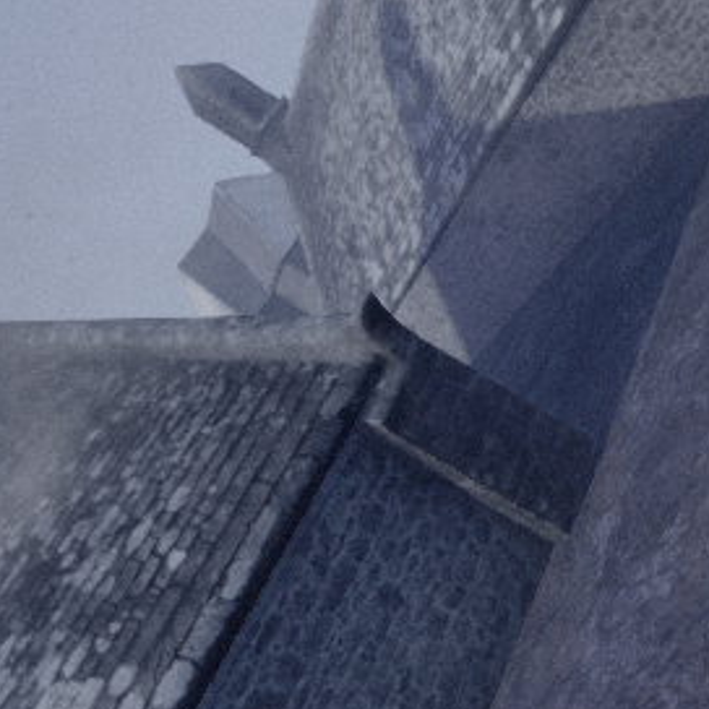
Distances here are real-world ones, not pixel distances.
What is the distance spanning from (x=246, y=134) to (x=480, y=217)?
13.9 m

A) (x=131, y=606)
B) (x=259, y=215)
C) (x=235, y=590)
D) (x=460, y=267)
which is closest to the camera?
(x=235, y=590)

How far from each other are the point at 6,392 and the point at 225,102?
2019 cm

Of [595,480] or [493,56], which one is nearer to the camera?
[595,480]

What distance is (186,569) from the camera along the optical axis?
8.69m

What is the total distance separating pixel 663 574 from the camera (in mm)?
6429

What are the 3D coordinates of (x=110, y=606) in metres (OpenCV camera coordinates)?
(-2.51, 2.67, 8.84)

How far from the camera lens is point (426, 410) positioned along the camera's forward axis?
30.3ft

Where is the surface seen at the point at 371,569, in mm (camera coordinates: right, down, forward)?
(194, 2306, 8666)

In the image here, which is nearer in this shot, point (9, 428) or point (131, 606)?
point (131, 606)

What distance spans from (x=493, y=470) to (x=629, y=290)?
4890 mm

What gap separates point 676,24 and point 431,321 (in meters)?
11.5

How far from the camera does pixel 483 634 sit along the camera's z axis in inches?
340

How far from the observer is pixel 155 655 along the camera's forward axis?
26.5 ft

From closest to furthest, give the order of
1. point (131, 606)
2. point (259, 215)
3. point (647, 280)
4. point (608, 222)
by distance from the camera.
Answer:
point (131, 606), point (647, 280), point (608, 222), point (259, 215)

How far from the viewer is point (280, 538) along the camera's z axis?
8.42 metres

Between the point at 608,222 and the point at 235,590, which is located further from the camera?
the point at 608,222

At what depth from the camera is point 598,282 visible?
48.9ft

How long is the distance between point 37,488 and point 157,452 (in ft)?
5.91

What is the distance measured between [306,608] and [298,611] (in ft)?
0.27

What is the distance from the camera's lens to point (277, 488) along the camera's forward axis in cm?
884

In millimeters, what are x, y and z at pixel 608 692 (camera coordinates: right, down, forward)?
(2027, 2703, 6160)

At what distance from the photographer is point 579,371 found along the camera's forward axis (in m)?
12.6
